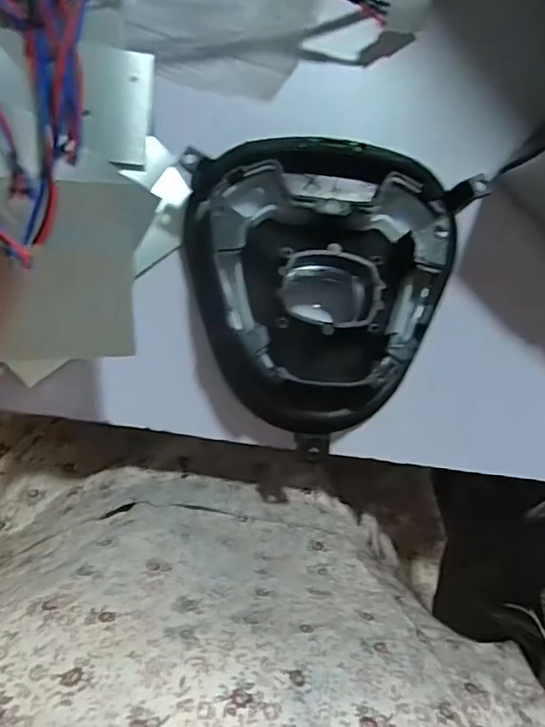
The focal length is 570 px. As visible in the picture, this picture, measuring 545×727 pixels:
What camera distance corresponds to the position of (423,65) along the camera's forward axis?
0.303m

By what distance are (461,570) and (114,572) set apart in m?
0.825

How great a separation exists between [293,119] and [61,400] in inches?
7.50

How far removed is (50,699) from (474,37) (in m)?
0.351

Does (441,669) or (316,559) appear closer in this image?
(441,669)

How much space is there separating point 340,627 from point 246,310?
0.147 meters

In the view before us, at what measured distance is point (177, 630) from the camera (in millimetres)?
198

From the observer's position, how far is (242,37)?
29.3cm

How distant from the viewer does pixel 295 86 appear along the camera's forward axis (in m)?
0.298

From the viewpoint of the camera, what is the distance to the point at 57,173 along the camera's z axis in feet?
0.861

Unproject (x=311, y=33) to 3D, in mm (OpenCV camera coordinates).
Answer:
(21, -173, 296)

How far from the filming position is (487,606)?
886mm

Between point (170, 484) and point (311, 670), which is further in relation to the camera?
point (170, 484)

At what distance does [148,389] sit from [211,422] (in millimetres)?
37

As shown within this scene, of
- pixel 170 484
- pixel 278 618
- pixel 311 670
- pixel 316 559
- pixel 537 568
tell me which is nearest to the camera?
pixel 311 670

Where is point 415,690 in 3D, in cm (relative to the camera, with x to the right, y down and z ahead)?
(5.0, 11.5, 19.9)

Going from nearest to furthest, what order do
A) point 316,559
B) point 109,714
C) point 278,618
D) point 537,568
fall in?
point 109,714 < point 278,618 < point 316,559 < point 537,568

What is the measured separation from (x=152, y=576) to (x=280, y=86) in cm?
24.7

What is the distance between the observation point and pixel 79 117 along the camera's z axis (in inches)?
10.42

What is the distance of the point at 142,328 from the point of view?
0.294 m

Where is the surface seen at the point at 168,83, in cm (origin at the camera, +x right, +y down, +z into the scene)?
(-5.2, -14.1, 28.5)

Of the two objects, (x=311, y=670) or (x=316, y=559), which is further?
(x=316, y=559)

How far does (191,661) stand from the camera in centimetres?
18.7
